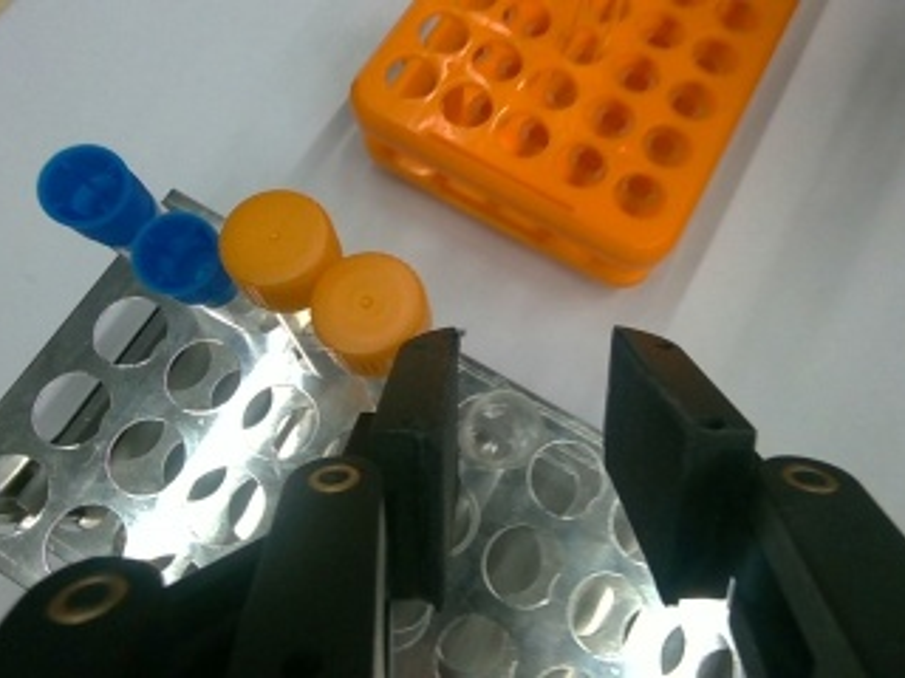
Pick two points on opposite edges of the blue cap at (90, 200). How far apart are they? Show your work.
Actual span ≈ 1.5 cm
Edge pixels: (66, 225), (126, 165)
Span in pixels = √((126 − 66)² + (225 − 165)²) = 85 px
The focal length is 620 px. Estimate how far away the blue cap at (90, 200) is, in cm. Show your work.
Depth = focal length × actual span / span in pixels = 620 × 1.5 / 85 = 10.9 cm
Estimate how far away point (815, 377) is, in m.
0.243
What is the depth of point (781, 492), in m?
0.067
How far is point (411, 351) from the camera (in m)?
0.107
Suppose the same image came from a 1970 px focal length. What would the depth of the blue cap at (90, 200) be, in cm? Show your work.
Depth = focal length × actual span / span in pixels = 1970 × 1.5 / 85 = 34.8 cm
